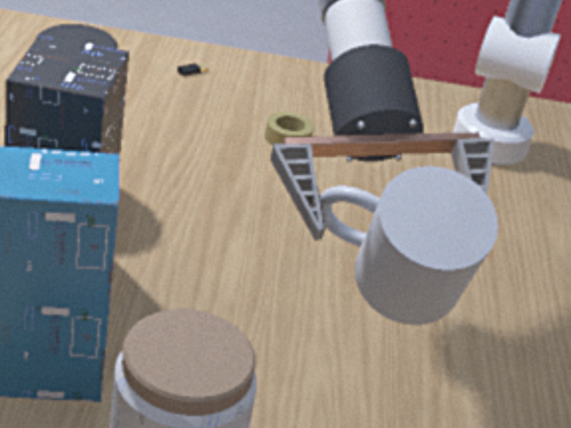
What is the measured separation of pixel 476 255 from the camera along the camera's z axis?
0.619 metres

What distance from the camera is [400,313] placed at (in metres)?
0.666

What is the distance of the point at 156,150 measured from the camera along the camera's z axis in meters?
1.040

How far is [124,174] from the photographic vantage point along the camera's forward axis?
3.265 ft

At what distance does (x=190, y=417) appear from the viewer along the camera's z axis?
595mm

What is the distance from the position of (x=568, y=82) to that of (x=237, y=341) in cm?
160.3

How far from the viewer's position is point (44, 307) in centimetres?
69.1

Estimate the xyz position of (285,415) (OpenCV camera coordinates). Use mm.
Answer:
(-1, 147, 772)

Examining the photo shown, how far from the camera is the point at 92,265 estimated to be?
0.675 m

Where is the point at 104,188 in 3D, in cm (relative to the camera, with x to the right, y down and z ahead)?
(-11.6, -1.6, 66.3)

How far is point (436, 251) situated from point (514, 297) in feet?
1.126

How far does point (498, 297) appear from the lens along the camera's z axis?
3.061 feet
